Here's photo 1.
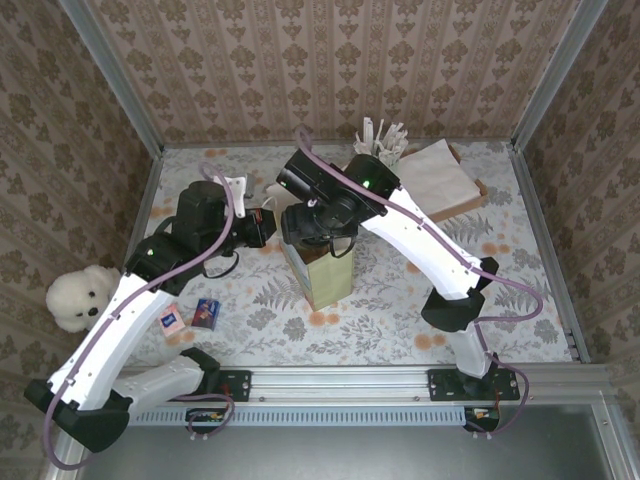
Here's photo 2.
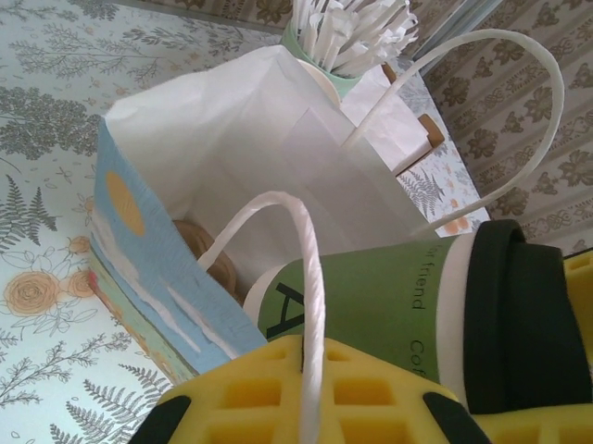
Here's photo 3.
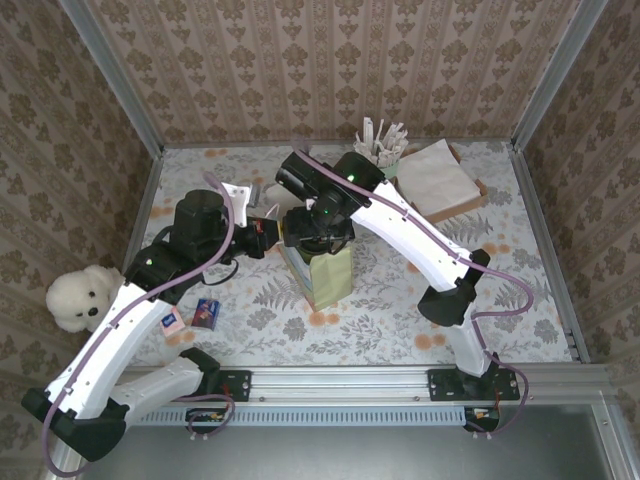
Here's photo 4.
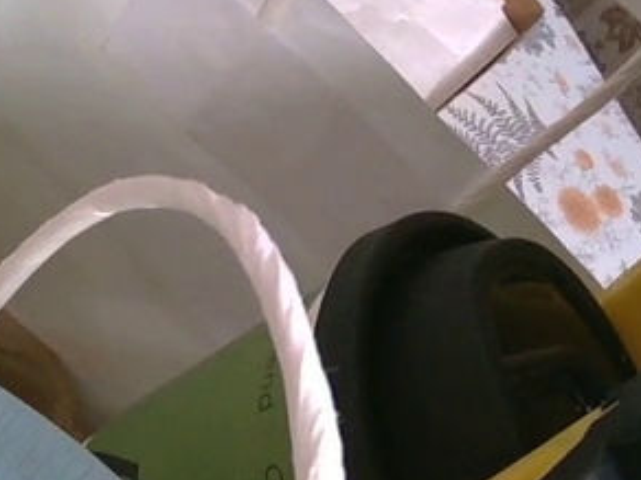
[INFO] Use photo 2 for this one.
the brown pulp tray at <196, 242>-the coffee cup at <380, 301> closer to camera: The coffee cup.
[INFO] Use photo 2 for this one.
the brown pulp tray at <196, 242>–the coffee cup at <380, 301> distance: 11.0 inches.
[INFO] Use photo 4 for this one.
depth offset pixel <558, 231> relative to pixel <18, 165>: 15.0 inches.
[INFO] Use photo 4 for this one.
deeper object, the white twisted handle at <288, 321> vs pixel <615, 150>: Pixel <615, 150>.
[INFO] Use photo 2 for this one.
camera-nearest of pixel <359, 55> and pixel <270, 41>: Pixel <359, 55>.
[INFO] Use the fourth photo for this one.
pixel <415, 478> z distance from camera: 4.7 inches.
